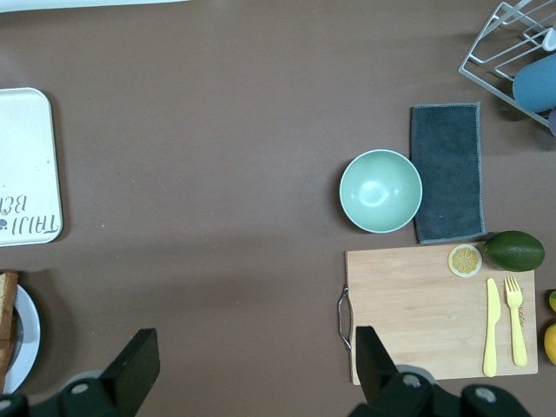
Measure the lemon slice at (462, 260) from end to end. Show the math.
Real size ~ 5.7 cm
Edges: (448, 260), (481, 260)
Size in the image = 481 - 448 = 33 px
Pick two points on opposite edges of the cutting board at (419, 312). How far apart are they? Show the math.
Real size ~ 32.2 cm
Edges: (352, 317), (534, 306)
Size in the image = sqrt((534 - 352)**2 + (317 - 306)**2) = 182 px
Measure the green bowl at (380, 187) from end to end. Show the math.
Real size ~ 13.4 cm
Edges: (380, 149), (380, 232)
Size in the image = 232 - 149 = 83 px
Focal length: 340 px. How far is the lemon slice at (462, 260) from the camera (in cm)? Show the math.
Depth = focal length * real size / size in the image = 340 * 5.7 / 33 = 58.7 cm
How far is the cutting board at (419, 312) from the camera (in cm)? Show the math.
Depth = focal length * real size / size in the image = 340 * 32.2 / 182 = 60.2 cm
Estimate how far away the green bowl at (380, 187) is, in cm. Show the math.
Depth = focal length * real size / size in the image = 340 * 13.4 / 83 = 54.9 cm
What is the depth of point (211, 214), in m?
0.584
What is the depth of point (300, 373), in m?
0.592
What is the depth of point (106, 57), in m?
0.575
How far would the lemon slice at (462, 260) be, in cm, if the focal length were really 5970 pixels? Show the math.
Depth = focal length * real size / size in the image = 5970 * 5.7 / 33 = 1031.2 cm
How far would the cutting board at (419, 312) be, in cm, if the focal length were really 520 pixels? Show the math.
Depth = focal length * real size / size in the image = 520 * 32.2 / 182 = 92.0 cm
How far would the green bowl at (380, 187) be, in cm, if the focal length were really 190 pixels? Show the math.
Depth = focal length * real size / size in the image = 190 * 13.4 / 83 = 30.7 cm
